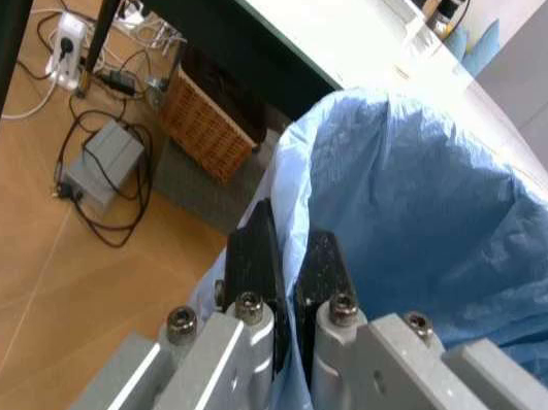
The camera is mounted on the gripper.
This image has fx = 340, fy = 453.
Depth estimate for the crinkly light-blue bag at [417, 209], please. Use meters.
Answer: That's 0.199 m.
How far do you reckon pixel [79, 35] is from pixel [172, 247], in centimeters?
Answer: Looks like 57.4 cm.
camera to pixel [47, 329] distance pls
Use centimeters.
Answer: I'd estimate 71.3 cm.
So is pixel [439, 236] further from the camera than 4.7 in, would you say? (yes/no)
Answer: Yes
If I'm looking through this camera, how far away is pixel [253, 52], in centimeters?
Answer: It's about 25.6 cm away.
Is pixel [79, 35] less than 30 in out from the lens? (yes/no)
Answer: No
